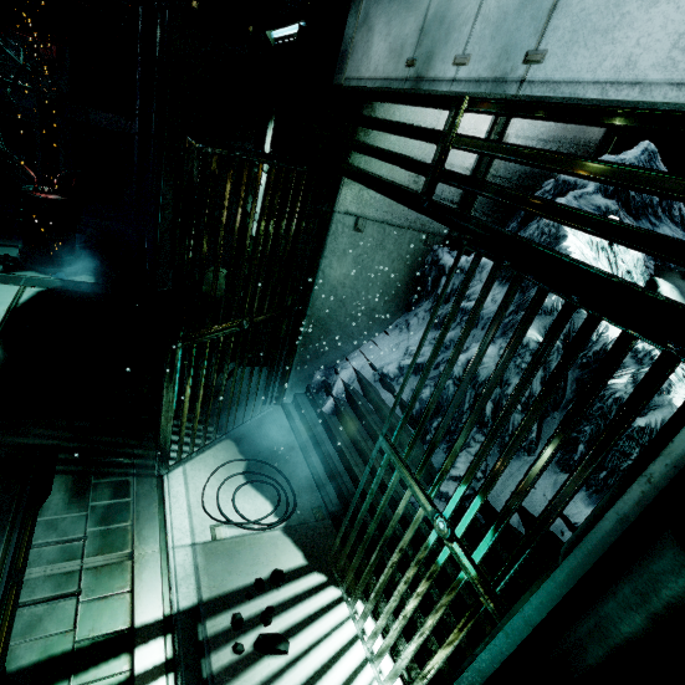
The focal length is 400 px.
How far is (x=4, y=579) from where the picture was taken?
271 cm

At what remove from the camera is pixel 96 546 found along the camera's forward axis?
3.09 meters

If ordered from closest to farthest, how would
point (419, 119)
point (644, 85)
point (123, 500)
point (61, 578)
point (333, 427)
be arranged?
point (644, 85) → point (61, 578) → point (123, 500) → point (419, 119) → point (333, 427)

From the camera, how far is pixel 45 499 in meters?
3.31

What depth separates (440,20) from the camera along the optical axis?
7.92ft

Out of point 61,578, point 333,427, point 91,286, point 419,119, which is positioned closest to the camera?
point 61,578

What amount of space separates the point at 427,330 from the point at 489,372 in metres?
1.33

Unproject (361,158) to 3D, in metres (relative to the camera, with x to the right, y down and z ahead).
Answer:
(0.19, -1.86, 4.13)

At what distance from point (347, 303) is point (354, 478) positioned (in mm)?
2080

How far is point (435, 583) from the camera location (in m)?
3.21

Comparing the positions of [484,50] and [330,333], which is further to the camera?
[330,333]

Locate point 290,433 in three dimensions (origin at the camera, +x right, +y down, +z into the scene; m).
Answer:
(-0.65, 1.14, 4.92)

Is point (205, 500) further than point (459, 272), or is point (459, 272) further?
point (459, 272)

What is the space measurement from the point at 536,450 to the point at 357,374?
7.72 ft

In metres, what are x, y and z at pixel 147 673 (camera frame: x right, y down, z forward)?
(-1.26, 2.13, 2.48)

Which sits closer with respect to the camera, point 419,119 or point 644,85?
point 644,85

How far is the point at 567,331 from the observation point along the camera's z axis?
10.9 feet

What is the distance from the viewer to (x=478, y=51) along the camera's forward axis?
7.00 feet

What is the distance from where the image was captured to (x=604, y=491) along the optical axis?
2905 mm

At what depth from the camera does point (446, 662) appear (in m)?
2.84

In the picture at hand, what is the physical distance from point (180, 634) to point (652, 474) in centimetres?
309

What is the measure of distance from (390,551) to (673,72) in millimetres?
3593

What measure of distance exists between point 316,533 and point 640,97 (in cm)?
378
